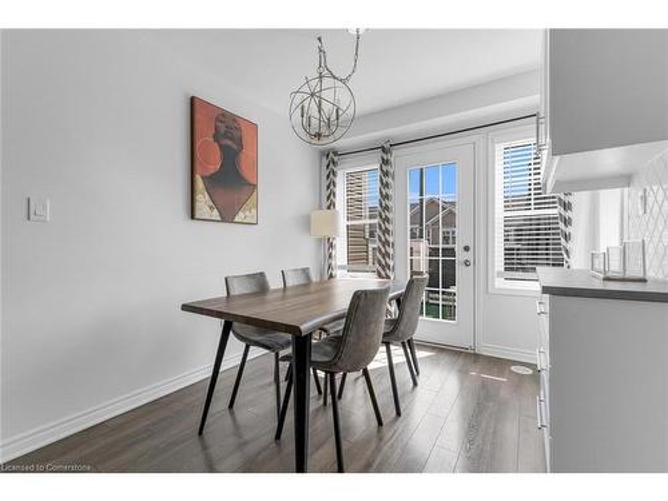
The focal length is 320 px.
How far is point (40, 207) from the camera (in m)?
1.708
